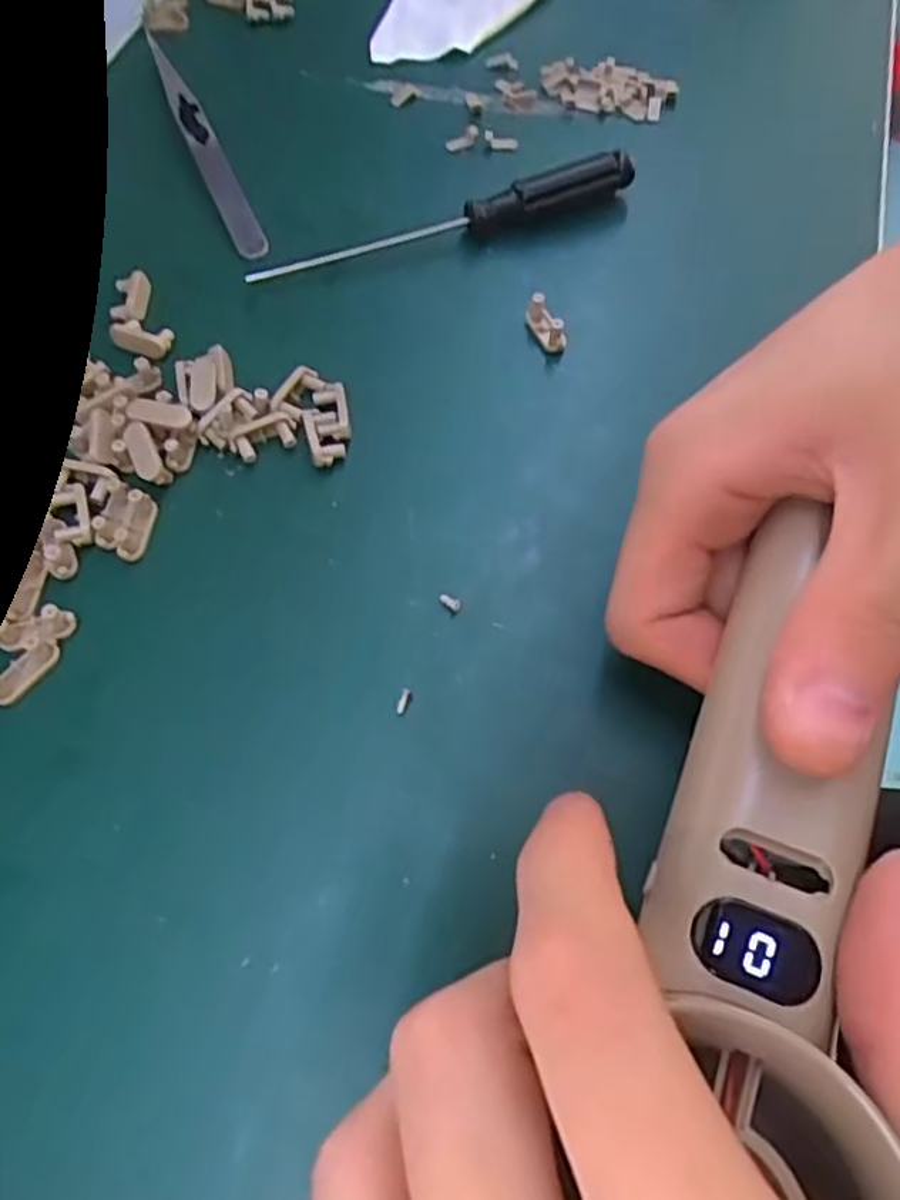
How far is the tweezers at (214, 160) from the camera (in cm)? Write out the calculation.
Opposite edges: (147, 31), (259, 259)
Physical span across the line of sight ≈ 9.1 cm
Span in pixels = √((259 - 147)² + (259 - 31)²) = 254 px
Focal length ≈ 820 px
Distance from the camera = focal length × physical span / span in pixels = 820 × 9.1 / 254 = 29.4 cm
